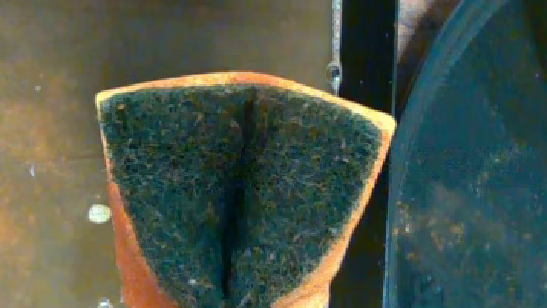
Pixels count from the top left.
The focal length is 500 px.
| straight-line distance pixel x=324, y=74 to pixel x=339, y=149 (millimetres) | 136 |
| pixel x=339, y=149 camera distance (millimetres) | 86 |
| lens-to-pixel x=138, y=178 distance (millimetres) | 83 |
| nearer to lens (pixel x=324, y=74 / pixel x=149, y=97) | pixel x=149, y=97 |
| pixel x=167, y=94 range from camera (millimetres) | 85 |
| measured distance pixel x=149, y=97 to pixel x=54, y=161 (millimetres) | 123 |
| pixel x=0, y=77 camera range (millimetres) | 182 |
